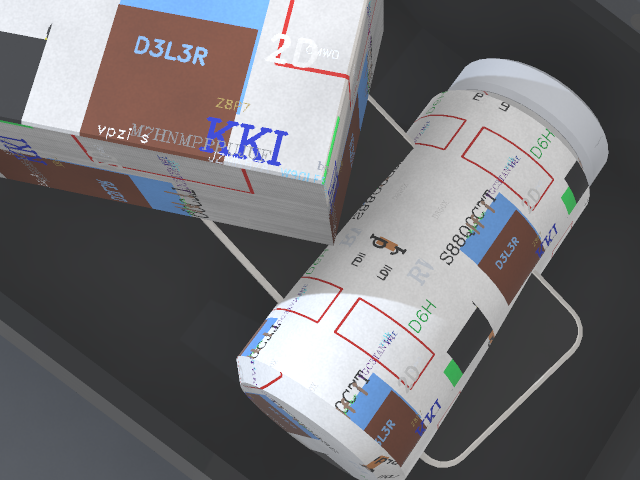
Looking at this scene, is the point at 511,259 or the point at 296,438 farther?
the point at 296,438

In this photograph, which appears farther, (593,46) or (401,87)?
(401,87)

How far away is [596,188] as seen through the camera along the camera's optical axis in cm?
40.5

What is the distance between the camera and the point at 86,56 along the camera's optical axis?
0.904 ft

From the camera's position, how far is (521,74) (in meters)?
0.342

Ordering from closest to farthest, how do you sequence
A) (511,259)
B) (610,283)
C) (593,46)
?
(511,259) < (593,46) < (610,283)

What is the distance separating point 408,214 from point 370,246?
0.016 metres

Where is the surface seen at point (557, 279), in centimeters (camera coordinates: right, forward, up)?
(9.2, 39.3, -1.5)

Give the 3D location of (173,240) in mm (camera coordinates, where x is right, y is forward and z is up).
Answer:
(-53, 369, 0)

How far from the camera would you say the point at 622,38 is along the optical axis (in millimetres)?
339

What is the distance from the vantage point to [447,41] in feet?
1.328

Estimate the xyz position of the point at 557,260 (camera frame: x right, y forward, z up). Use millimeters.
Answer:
(92, 395, -8)

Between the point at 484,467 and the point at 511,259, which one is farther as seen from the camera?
the point at 484,467

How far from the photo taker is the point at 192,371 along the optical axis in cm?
35.9

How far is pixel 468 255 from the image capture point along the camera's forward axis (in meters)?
0.317

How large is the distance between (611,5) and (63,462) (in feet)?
0.940

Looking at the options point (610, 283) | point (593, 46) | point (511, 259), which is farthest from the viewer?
point (610, 283)

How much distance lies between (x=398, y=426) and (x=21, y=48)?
153 millimetres

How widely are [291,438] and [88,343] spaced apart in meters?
0.079

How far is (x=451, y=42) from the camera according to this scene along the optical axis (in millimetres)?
403

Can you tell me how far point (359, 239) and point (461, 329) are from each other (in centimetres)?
4.3

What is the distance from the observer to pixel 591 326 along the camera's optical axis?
1.281 feet

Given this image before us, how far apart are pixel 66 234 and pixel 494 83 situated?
0.159 metres
